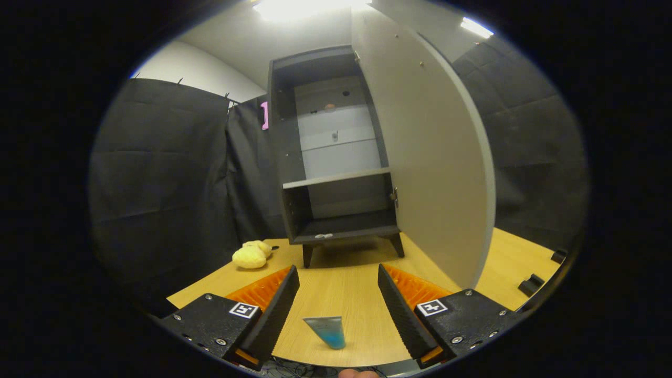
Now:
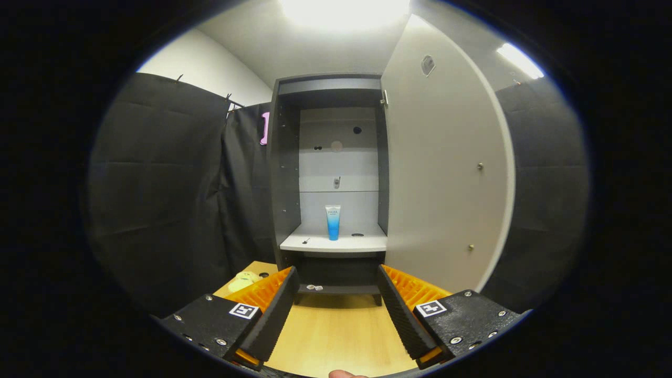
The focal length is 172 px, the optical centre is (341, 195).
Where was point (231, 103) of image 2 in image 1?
[230, 101]
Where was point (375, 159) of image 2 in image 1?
[366, 113]
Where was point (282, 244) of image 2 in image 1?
[285, 185]
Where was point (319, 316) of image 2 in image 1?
[333, 273]
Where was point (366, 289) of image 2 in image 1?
[380, 231]
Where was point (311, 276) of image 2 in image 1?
[320, 228]
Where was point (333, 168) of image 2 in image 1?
[330, 125]
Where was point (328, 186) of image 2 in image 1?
[327, 141]
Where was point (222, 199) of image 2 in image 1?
[231, 182]
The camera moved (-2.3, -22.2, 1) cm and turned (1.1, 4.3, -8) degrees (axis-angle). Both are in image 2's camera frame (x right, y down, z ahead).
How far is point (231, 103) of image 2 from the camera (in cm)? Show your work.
Match in image 1: (230, 101)
Lens distortion: too large to triangulate
Estimated depth ≈ 101.8 cm
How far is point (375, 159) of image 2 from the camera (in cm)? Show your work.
Match in image 1: (366, 113)
Lens distortion: too large to triangulate
Estimated depth ≈ 72.5 cm
